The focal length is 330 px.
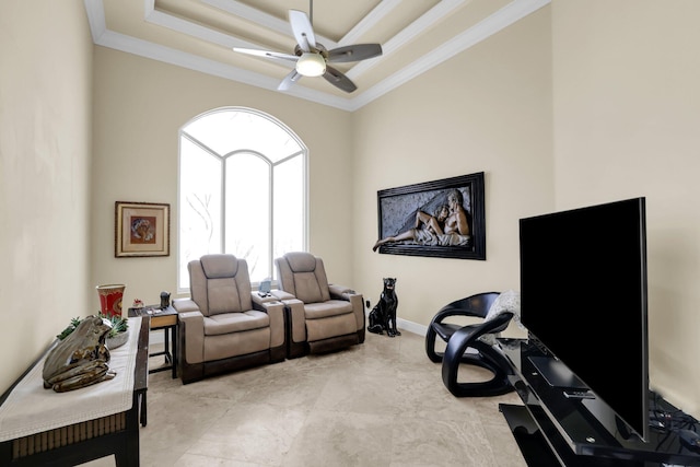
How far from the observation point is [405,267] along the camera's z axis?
4.62 metres

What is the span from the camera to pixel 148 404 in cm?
260

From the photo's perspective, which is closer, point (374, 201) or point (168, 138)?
point (168, 138)

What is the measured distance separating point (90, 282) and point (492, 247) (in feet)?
14.3

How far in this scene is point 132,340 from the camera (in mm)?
2143

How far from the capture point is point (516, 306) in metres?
2.78

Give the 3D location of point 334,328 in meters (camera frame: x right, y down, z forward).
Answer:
(-0.18, 1.06, 3.69)

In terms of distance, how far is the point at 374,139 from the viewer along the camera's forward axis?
520cm

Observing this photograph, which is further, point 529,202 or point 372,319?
point 372,319

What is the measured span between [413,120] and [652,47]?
2.99m

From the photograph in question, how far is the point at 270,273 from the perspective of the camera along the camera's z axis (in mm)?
5090

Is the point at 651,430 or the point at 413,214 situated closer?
the point at 651,430

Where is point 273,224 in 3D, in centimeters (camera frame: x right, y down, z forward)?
(-119, -14, 518)

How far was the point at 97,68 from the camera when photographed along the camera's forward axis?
369cm

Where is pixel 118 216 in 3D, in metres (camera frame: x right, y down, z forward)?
(-2.64, -0.20, 3.77)

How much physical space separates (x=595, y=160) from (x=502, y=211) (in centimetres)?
141

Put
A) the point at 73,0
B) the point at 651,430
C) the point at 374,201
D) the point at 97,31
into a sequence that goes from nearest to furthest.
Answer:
the point at 651,430 → the point at 73,0 → the point at 97,31 → the point at 374,201

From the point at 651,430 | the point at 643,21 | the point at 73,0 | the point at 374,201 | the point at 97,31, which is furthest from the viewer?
the point at 374,201

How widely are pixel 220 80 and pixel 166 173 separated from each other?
1.47 metres

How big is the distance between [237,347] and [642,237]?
3.08 m

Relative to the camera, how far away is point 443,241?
13.1 ft

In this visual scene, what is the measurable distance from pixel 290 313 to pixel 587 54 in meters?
3.27

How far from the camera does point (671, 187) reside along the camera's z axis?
156 centimetres
